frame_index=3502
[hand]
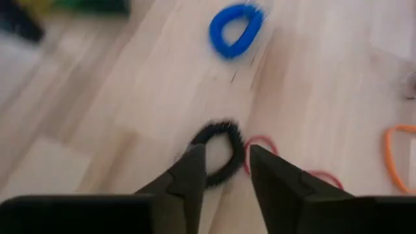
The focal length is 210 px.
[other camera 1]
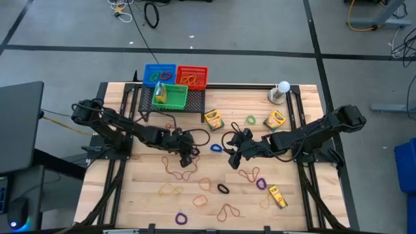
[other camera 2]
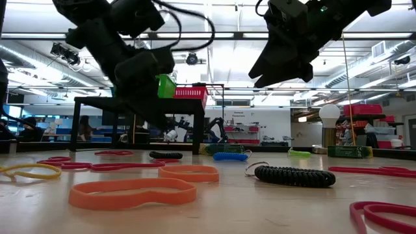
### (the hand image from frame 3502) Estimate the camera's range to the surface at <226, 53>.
About 6.9 inches.

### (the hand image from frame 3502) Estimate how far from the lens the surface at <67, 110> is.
About 6.0 inches.

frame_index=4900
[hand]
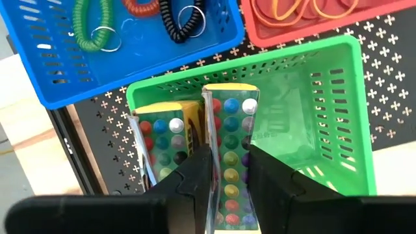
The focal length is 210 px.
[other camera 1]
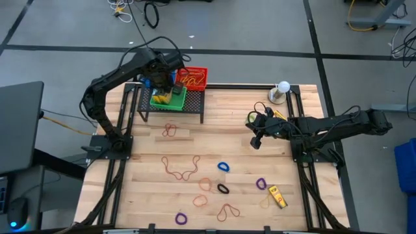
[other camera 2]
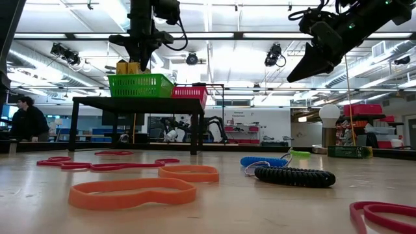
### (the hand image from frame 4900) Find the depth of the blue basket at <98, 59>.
About 7.8 inches.

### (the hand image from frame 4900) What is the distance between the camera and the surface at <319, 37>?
About 7.0 inches.

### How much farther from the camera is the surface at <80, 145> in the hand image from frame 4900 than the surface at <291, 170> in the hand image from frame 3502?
11.2 inches.

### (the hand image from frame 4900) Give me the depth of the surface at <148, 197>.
About 1.4 inches.

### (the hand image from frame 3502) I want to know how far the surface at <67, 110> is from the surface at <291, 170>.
About 6.1 inches.

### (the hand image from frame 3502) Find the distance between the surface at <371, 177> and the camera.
About 6.4 inches.

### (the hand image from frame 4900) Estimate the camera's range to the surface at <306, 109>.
About 7.4 inches.

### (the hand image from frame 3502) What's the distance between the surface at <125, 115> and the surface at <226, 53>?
About 3.7 inches.

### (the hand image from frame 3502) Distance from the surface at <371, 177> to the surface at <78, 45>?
About 10.0 inches.

